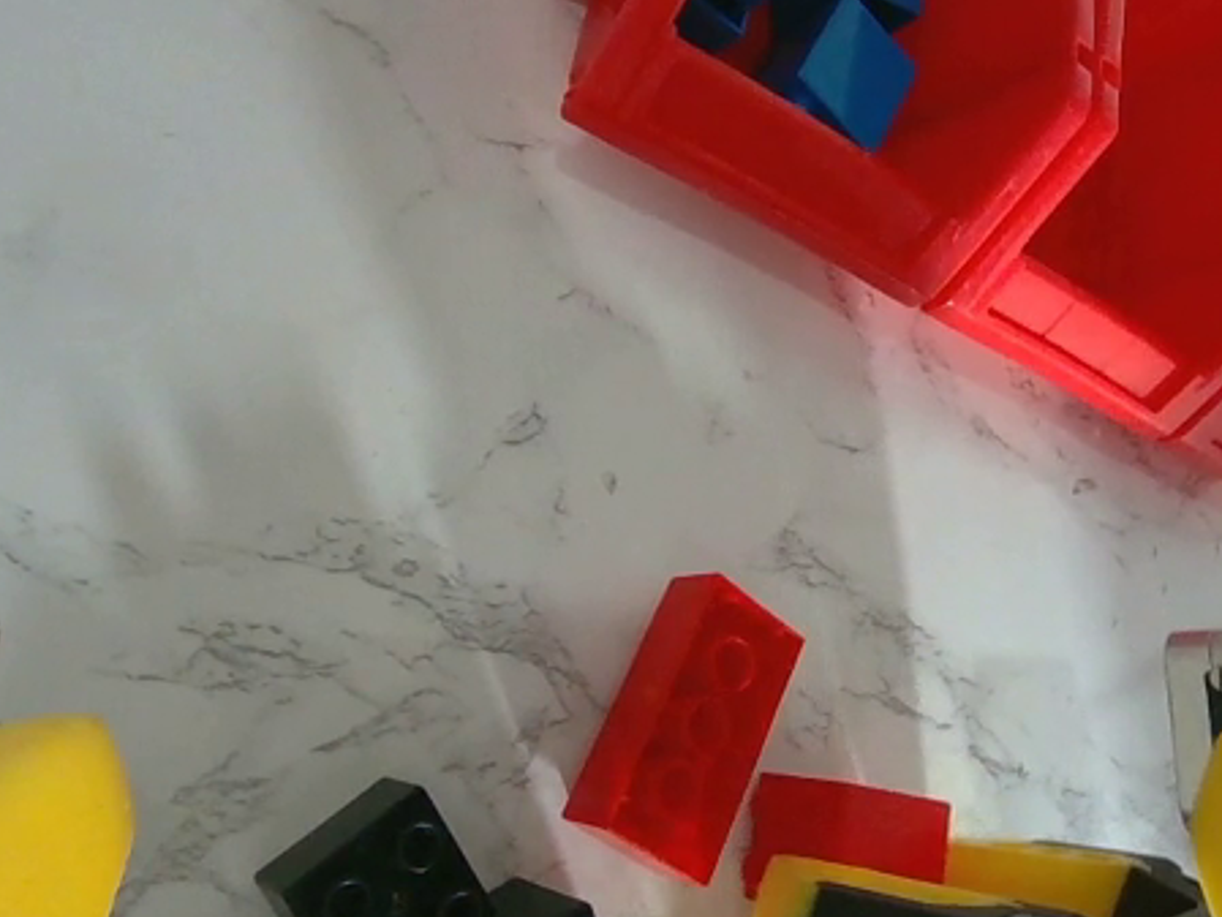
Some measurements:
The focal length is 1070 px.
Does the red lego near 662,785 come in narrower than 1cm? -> no
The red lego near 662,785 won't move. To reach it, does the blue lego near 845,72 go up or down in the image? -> down
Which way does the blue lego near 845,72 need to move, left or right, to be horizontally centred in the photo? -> left
